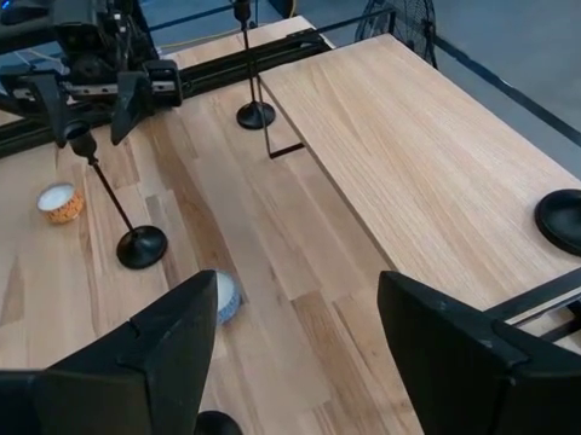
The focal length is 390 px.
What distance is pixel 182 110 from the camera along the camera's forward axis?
0.732 metres

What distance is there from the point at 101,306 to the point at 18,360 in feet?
0.355

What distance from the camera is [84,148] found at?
378 mm

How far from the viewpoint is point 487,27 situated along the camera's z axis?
8.180 feet

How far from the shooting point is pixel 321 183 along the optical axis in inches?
23.44

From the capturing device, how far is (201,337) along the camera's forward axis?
0.086 m

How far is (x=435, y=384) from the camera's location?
0.080 metres

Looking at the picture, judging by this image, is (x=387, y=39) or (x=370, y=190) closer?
(x=370, y=190)

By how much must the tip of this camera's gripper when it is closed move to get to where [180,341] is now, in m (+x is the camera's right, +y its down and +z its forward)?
(-0.025, 0.004, -0.038)

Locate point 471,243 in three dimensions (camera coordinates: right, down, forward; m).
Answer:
(0.152, 0.022, 0.340)

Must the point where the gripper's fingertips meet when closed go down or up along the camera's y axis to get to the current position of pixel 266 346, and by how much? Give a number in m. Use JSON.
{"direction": "down", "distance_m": 0.128}

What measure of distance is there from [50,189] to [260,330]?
1.286 feet

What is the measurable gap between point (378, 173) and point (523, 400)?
35.0cm

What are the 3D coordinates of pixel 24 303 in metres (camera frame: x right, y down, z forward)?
(-0.349, 0.114, 0.492)

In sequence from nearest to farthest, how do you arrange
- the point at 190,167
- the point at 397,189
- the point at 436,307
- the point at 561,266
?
the point at 436,307 → the point at 561,266 → the point at 397,189 → the point at 190,167

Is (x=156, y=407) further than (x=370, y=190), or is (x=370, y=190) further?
(x=370, y=190)

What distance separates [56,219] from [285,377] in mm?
403

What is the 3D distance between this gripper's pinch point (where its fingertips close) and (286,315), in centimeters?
37.2

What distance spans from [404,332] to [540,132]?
215.9 cm

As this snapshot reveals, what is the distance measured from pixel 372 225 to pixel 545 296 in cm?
13.9

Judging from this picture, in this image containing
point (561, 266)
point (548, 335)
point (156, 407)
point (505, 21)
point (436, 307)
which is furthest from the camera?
point (505, 21)

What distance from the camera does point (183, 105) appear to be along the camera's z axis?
74.0 cm

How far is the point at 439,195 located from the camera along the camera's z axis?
0.375m

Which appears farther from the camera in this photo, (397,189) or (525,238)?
(397,189)

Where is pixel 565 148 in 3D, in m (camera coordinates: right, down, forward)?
(1.223, -0.311, 1.809)

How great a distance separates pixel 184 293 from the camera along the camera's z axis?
8.8cm

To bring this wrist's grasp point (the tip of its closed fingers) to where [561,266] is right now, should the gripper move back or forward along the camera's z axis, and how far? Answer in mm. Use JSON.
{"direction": "forward", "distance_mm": 213}
